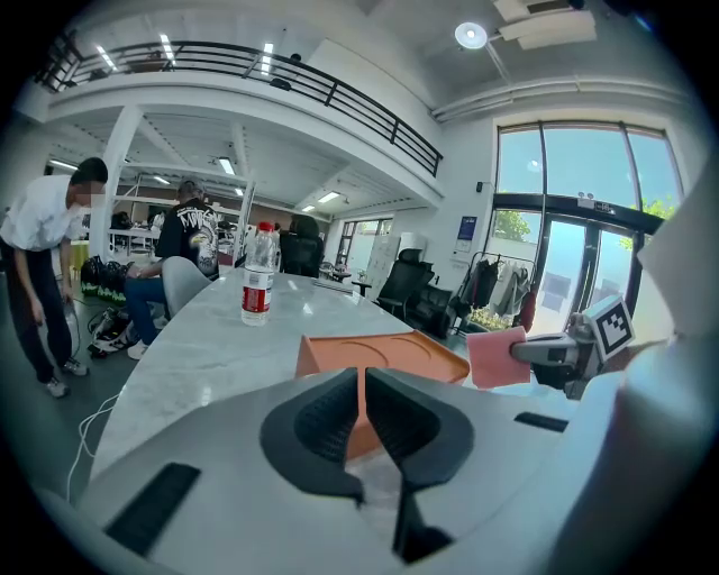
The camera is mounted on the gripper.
Question: Need depth of the point at (472, 405) from the camera.
Answer: 0.05 m.

Question: Any idea how far the point at (220, 198) is from the point at (288, 167)?
Answer: 2.53 m.

Question: What's the distance to the point at (220, 198) from the camera position?
Answer: 3.75 m.

Question: Tell me which of the point at (495, 272) and the point at (508, 346) is more distant from the lens.
Answer: The point at (495, 272).

